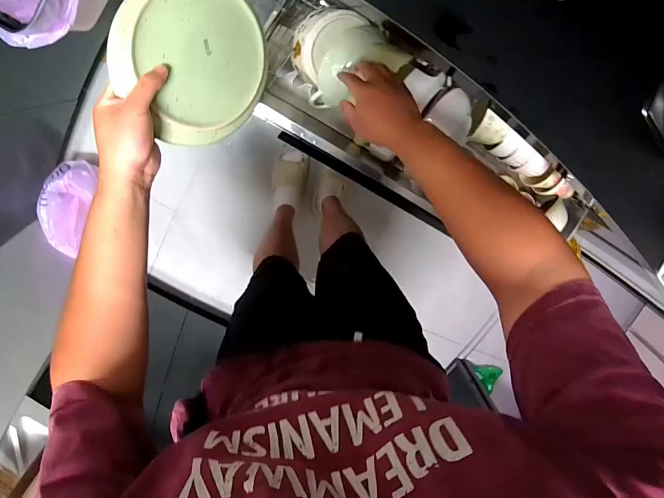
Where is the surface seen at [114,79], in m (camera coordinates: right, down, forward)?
(-0.206, -0.151, 0.275)

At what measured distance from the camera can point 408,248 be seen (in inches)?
55.18

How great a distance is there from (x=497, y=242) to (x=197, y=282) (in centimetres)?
115.1

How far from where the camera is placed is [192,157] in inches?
42.62

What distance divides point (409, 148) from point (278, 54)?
38.1cm

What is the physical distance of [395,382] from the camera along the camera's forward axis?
408 millimetres

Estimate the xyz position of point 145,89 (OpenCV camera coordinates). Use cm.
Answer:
(-17.0, -13.9, 28.0)

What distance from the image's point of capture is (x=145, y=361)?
31.0 cm

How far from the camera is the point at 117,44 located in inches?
10.37

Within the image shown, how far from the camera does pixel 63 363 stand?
0.832 feet

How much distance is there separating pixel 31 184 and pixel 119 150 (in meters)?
0.947

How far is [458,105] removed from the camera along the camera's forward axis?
1.971ft

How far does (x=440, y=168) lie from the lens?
36.0cm

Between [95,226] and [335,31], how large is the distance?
0.469 metres

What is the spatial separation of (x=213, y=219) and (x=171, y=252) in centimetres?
21.1

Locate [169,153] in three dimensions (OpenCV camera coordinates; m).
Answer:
(-0.518, -0.291, 1.069)

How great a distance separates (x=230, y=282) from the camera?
4.174ft

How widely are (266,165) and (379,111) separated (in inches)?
29.14
